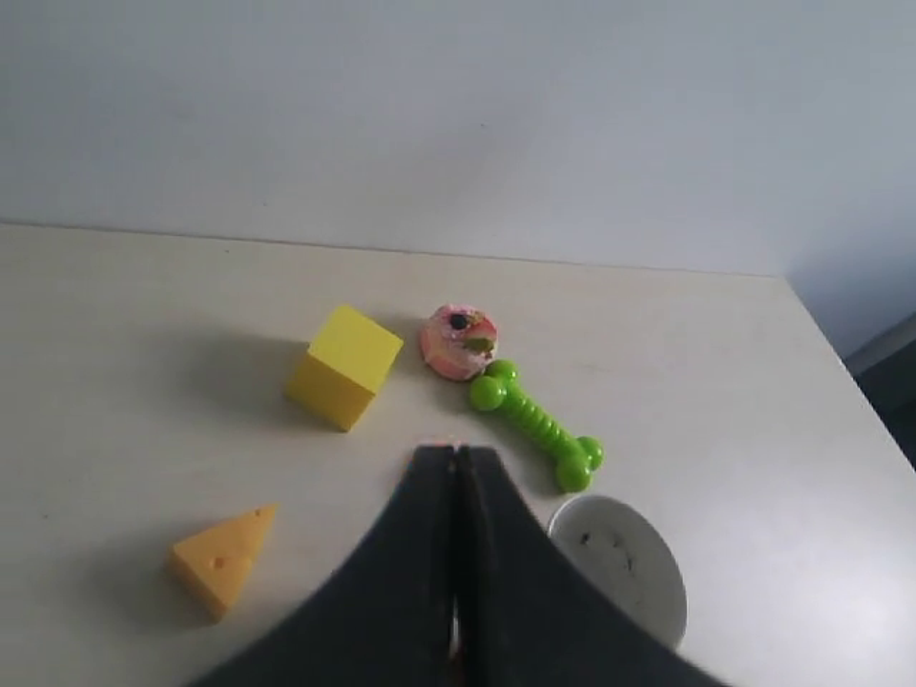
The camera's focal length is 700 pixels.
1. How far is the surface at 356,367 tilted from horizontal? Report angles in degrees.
roughly 1 degree
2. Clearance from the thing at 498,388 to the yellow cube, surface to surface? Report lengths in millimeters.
roughly 90 millimeters
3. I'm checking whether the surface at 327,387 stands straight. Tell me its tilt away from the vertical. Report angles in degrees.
roughly 1 degree
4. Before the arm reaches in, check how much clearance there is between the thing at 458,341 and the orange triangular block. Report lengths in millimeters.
roughly 207 millimeters
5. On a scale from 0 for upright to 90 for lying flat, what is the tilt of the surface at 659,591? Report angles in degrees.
roughly 26 degrees
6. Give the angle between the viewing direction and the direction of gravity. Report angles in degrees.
roughly 45 degrees
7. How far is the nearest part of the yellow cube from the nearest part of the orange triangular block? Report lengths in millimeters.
roughly 98 millimeters
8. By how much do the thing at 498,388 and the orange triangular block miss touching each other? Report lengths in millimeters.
roughly 212 millimeters
